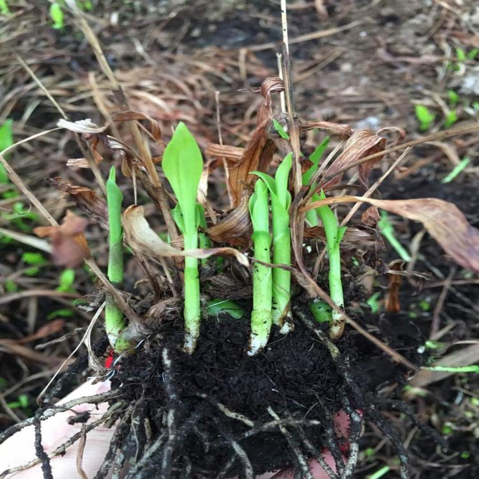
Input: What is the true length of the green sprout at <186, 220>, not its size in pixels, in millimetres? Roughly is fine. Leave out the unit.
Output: 80
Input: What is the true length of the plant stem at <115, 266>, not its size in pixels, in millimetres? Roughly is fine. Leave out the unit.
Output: 73
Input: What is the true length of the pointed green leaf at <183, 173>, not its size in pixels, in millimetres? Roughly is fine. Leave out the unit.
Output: 38
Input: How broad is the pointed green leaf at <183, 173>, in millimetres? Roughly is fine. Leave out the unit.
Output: 12
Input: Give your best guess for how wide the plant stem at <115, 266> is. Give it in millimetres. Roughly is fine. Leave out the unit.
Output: 6
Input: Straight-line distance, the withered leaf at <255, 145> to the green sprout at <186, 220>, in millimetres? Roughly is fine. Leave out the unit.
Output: 38
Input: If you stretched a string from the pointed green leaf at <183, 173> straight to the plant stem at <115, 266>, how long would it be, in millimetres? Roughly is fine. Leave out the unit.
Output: 57
